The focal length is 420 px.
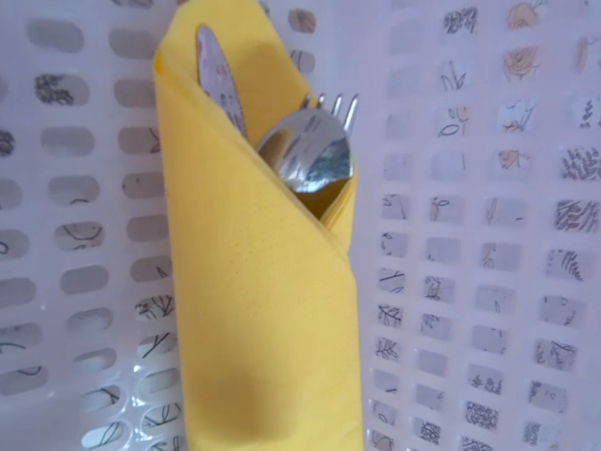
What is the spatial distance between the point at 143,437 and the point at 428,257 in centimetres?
9.5

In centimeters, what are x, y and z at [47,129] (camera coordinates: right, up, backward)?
(-5.6, 2.0, -8.8)

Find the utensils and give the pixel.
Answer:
(310, 152)

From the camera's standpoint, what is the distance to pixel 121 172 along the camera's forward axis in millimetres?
99

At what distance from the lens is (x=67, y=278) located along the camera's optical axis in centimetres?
9.3

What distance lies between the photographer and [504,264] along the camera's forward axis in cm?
11.6

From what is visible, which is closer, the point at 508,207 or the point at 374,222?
the point at 508,207

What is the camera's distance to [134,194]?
10.2 cm

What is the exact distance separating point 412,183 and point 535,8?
0.045 m

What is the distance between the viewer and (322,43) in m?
0.132

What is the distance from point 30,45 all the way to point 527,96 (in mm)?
112

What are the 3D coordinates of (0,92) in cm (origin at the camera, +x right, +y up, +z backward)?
(-6.2, 2.6, -8.2)

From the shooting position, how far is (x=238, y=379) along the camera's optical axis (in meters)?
0.090

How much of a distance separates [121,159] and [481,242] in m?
0.095

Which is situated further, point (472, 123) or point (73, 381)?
point (472, 123)

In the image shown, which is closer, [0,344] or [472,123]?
[0,344]

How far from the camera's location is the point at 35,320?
0.292ft

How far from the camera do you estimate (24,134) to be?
0.279 ft
